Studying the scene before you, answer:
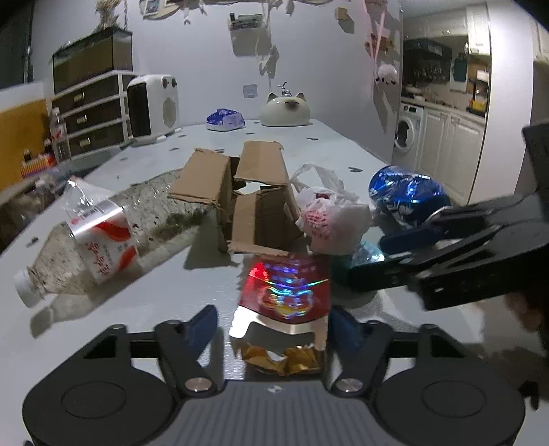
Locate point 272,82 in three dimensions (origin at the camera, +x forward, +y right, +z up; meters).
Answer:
(0.870, -0.003, 0.675)

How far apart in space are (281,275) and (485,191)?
2.13 metres

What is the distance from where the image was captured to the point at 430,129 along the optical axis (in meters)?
1.99

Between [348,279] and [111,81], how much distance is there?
0.97 metres

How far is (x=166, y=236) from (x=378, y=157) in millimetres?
1119

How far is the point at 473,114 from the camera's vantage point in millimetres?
1361

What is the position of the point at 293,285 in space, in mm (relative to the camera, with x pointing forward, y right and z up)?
(136, 11, -19)

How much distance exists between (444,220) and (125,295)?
272 millimetres

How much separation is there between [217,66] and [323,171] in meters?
0.88

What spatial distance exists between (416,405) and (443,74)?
3401mm

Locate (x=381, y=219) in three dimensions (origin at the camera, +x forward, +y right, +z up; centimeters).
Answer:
(28.3, 12.7, 3.8)

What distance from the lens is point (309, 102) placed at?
36.48 inches

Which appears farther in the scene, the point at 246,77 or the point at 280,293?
the point at 246,77

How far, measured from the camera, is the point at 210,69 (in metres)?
0.81

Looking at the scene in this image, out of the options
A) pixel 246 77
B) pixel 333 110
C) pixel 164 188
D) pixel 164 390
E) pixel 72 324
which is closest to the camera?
pixel 164 390

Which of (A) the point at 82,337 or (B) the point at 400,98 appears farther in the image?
(B) the point at 400,98

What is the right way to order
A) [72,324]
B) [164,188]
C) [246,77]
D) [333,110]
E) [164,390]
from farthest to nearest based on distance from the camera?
[333,110], [246,77], [164,188], [72,324], [164,390]

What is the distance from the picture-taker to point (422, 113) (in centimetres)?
202.5

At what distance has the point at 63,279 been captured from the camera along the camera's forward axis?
0.521 feet

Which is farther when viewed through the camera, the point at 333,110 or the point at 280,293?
the point at 333,110

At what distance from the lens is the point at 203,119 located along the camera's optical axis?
36.76 inches

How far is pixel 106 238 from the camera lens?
17.8cm

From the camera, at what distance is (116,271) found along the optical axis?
0.642ft
